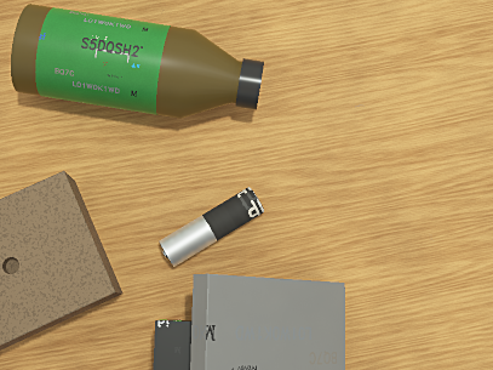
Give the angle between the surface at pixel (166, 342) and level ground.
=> 0 degrees
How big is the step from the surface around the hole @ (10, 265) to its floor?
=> 0.8 centimeters
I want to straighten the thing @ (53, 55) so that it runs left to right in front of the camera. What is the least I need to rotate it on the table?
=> 9 degrees
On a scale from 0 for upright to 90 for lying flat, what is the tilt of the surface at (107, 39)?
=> 78 degrees
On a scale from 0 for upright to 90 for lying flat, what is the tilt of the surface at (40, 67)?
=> 53 degrees
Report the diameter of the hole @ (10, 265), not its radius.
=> 1.0 centimeters
